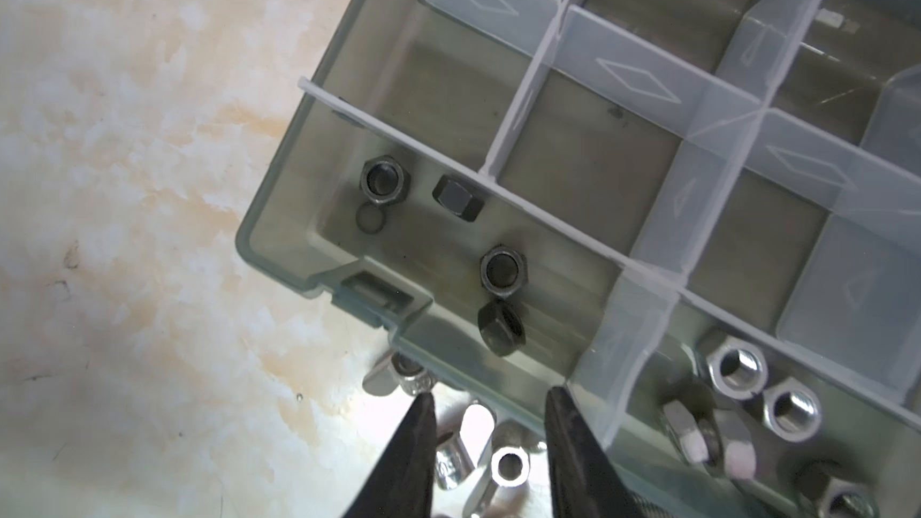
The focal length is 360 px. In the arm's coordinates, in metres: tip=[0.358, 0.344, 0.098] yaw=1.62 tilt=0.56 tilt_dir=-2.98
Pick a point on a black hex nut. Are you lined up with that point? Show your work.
Black hex nut: pixel (502, 329)
Going straight down, the gripper lands at: (506, 351)
Gap right in the image ≈ -0.002 m
Gap up in the image ≈ 0.008 m
Image right, in the arm's axes = (cos(yaw), sin(yaw)) = (cos(1.62), sin(1.62)) = (-0.049, 0.999)
Image up, in the arm's axes = (-sin(yaw), cos(yaw)) = (-0.999, -0.049)
Move = gap right · image right + gap up · image up = -0.002 · (-0.049, 0.999) + 0.008 · (-0.999, -0.049) = (-0.008, -0.002) m
Goal = tip + move = (0.358, 0.344) + (-0.008, -0.002) = (0.350, 0.342) m
Length of the move = √((-0.008)² + (-0.002)²) = 0.008 m
Lined up (within 0.02 m)? 0.008 < 0.02, so yes
